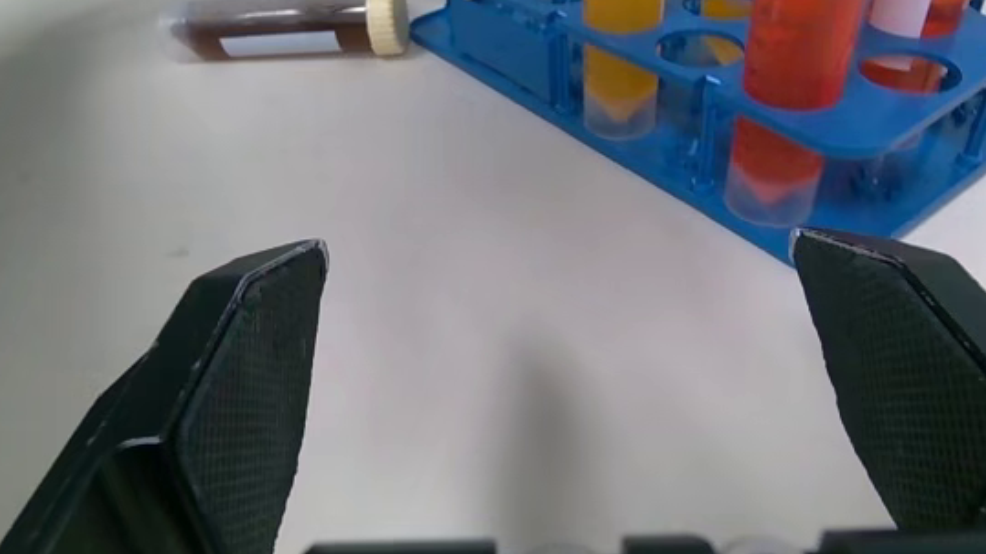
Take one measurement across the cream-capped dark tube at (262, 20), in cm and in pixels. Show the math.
True span ≈ 11.5 cm
Edges: (161, 23), (406, 17)
Span in pixels = √((406 − 161)² + (23 − 17)²) = 245 px
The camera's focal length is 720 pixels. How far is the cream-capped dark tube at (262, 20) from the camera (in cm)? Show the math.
Distance = focal length × true span ÷ span in pixels = 720 × 11.5 ÷ 245 = 33.8 cm
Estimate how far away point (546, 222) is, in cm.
23.5
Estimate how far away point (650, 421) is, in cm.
17.1
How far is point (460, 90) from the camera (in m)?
0.309
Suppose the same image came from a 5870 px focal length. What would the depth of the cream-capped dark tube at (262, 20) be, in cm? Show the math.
Distance = focal length × true span ÷ span in pixels = 5870 × 11.5 ÷ 245 = 275.5 cm
